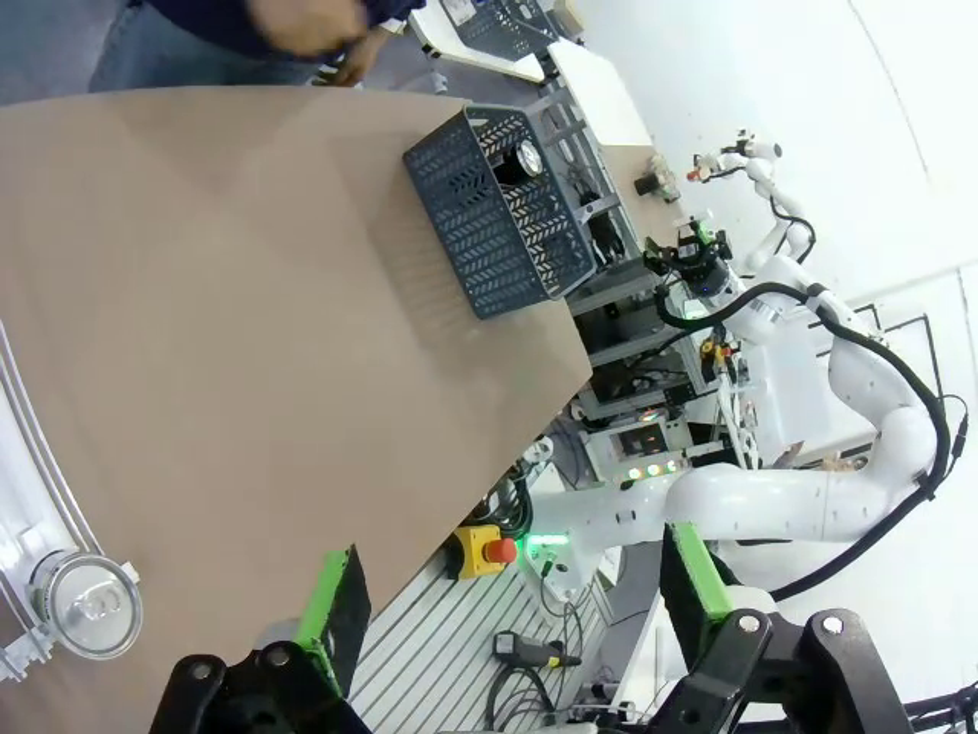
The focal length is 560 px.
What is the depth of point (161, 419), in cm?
40.3
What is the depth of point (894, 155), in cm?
268.5
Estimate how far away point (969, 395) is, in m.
2.698
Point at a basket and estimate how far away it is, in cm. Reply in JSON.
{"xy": [517, 248], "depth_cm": 72.7}
